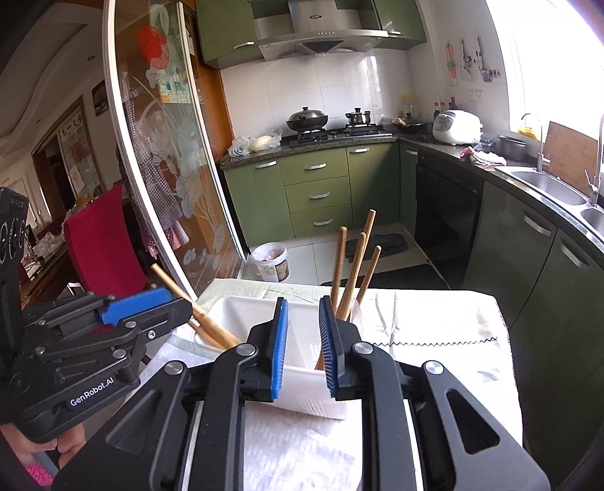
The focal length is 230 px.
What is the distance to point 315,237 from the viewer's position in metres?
1.834

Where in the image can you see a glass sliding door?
(159,158)

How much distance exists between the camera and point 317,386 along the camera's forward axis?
0.504 feet

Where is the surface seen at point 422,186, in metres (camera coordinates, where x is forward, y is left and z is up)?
(1.224, -0.737, 0.377)

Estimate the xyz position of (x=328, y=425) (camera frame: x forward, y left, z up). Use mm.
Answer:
(220, -34, -212)

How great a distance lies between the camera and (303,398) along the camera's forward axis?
7.32 inches

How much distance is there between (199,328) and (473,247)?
109.7 cm

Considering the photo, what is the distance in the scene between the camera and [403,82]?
156.9cm

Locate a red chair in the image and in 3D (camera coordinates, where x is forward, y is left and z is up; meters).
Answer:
[102,241], at (0.727, 0.843, 0.031)

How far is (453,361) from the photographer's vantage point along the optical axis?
0.245 meters

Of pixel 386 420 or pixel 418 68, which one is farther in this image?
pixel 418 68

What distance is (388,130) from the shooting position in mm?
1553

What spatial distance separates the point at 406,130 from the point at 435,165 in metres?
0.610

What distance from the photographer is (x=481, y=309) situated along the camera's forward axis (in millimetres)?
296

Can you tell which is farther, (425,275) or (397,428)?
(425,275)

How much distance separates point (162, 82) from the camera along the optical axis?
0.766 m

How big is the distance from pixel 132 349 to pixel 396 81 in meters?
2.370

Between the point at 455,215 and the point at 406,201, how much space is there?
2.061ft

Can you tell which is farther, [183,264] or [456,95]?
[456,95]
